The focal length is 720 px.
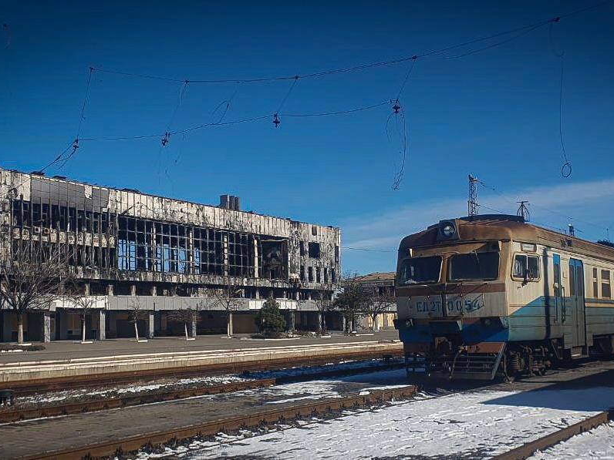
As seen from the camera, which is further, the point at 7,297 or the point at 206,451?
the point at 7,297

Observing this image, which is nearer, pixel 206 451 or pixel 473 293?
pixel 206 451

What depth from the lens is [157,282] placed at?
68.4m

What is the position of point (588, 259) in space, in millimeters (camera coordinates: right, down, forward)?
(7415, 772, 18648)

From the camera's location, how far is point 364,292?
67.3 metres

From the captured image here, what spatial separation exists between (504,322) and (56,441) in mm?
8922

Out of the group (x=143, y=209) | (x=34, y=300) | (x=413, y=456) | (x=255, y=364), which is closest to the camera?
(x=413, y=456)

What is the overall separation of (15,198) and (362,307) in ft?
103

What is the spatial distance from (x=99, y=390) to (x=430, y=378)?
318 inches

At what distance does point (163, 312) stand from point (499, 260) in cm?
5798

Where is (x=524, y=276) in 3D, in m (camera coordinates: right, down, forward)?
(4.74, 1.01, 15.46)

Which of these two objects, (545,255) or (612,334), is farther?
(612,334)

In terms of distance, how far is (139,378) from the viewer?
65.2ft

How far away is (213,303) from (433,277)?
52166 mm

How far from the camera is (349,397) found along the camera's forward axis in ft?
46.4

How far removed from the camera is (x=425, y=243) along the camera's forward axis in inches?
654

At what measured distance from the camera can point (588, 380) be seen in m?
17.1

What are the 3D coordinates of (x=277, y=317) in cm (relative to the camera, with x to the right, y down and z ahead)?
(-250, 747, 6086)

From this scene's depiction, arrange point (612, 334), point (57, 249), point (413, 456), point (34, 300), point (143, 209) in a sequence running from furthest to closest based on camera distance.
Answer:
point (143, 209) > point (57, 249) > point (34, 300) > point (612, 334) > point (413, 456)

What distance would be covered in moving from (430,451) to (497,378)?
8745 mm

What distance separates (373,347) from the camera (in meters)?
35.4

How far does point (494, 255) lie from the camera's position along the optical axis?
15.3 m

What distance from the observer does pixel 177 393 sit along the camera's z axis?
50.7ft
